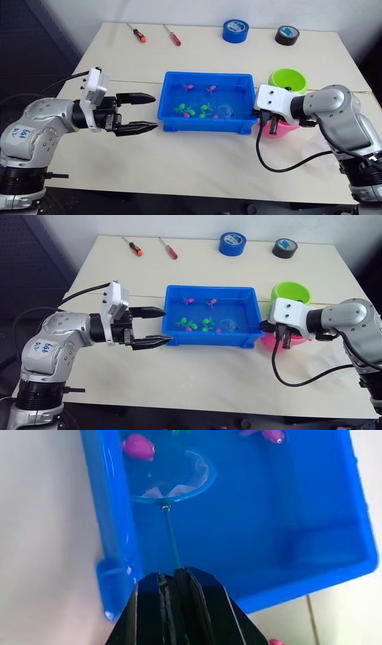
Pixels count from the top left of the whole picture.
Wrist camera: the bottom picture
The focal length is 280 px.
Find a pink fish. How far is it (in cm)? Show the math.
Position in the image: (137, 446)
Edges: (135, 458), (142, 435)
Span in pixels = √((142 - 135)² + (458 - 435)²) = 24 px
Physical span ≈ 1.7 cm
Depth = focal length · physical span / span in pixels = 280 · 1.7 / 24 = 19.8 cm
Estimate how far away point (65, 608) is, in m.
0.181
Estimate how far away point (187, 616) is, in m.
0.072
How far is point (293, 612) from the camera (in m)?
0.261
